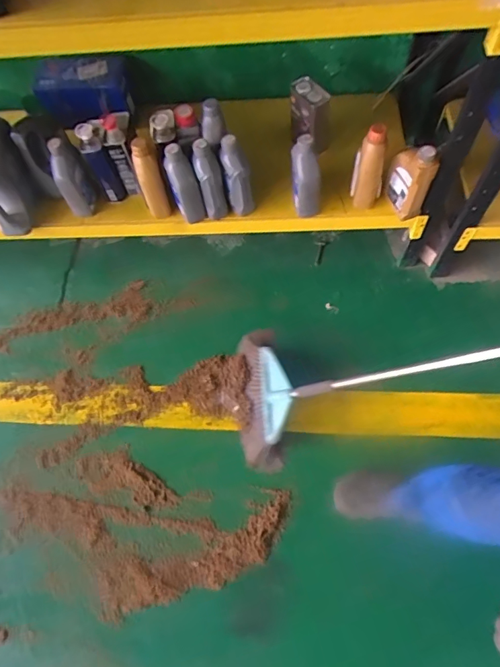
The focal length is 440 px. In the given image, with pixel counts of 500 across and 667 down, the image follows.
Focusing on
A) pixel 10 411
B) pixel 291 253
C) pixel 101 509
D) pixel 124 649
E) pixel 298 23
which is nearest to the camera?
pixel 298 23

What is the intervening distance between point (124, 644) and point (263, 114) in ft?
4.904

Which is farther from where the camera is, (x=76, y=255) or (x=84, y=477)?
(x=76, y=255)

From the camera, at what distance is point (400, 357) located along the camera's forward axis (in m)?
1.289

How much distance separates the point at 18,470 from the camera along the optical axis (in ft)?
3.956

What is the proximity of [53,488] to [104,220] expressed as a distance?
29.47 inches

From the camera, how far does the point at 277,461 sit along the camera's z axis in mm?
1181

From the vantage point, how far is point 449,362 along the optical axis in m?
0.784

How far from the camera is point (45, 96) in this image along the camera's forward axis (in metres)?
1.350

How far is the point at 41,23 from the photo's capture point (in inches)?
30.33

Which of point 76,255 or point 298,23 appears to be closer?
point 298,23

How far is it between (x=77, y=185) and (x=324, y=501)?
1070 millimetres

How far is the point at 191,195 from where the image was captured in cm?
114.7

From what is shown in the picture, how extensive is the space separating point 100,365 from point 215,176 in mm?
654

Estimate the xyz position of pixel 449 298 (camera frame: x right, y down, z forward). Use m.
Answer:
(0.606, -0.105, 1.336)

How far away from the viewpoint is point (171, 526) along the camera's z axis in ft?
3.686

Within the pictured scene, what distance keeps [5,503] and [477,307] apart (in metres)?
1.431

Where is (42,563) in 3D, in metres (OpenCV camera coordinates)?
(-0.519, 0.575, 1.102)

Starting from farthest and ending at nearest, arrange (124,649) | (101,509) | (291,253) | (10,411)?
(291,253)
(10,411)
(101,509)
(124,649)

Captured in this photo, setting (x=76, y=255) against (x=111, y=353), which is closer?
(x=111, y=353)

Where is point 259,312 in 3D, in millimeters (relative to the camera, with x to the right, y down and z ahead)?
(30, -66, 1378)

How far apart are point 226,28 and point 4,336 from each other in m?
1.126

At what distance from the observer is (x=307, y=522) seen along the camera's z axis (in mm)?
1112
